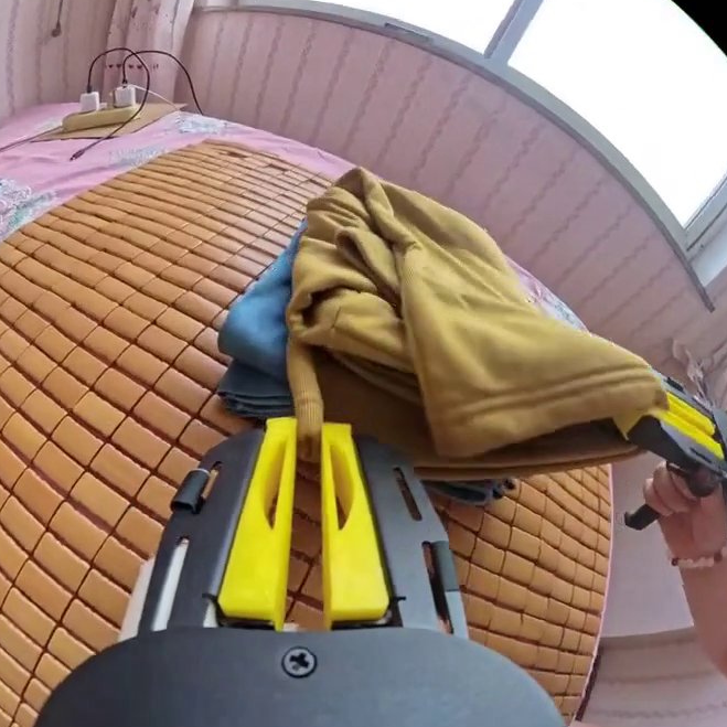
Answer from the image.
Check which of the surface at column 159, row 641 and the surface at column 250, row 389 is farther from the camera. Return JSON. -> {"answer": "surface at column 250, row 389"}
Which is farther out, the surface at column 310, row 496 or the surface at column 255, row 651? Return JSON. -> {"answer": "surface at column 310, row 496"}
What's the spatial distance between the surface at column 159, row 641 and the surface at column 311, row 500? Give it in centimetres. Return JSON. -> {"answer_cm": 13.8}
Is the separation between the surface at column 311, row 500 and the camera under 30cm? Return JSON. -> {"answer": true}
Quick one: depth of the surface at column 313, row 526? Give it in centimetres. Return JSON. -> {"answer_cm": 15.9}
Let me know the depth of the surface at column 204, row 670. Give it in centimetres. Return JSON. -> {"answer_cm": 3.0}
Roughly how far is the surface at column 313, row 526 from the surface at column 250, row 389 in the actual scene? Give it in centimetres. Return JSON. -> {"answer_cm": 8.8}
